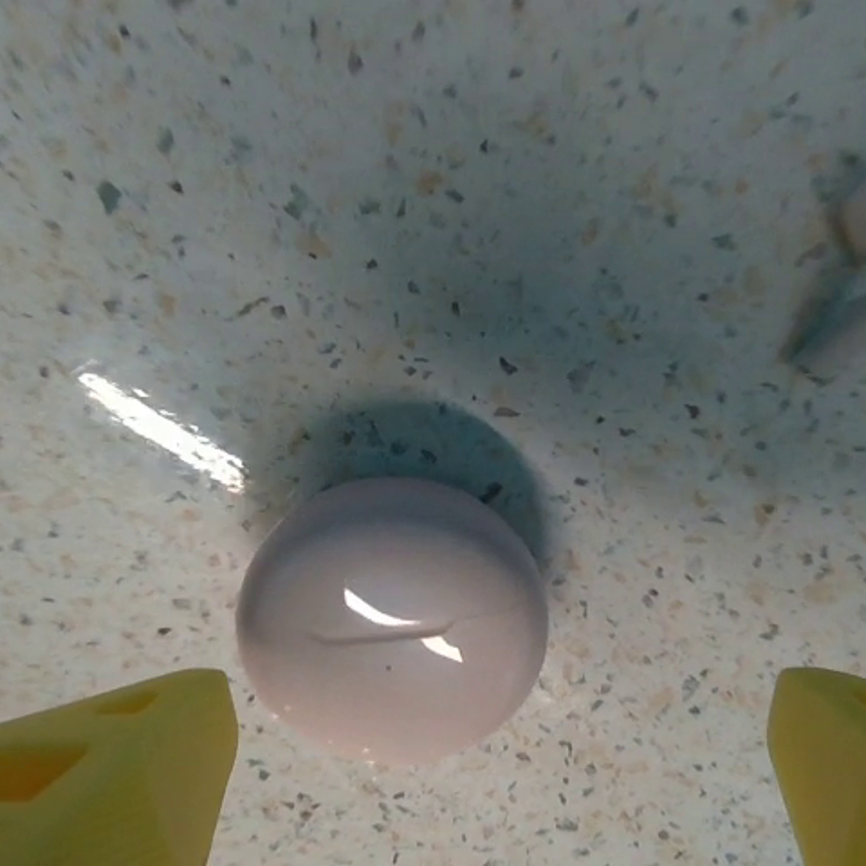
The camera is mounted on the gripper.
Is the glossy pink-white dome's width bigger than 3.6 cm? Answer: Yep
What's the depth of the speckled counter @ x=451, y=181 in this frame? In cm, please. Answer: 10.2
